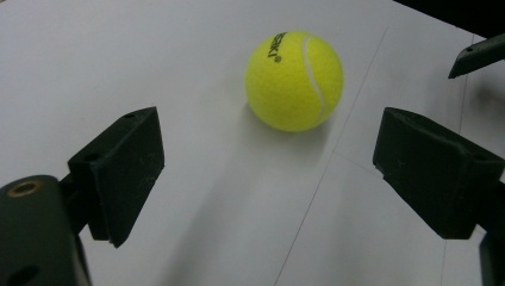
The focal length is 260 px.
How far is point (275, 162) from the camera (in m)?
0.182
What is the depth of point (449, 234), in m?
0.070
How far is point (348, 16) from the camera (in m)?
0.287
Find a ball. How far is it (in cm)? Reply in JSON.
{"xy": [293, 81], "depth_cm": 14.8}
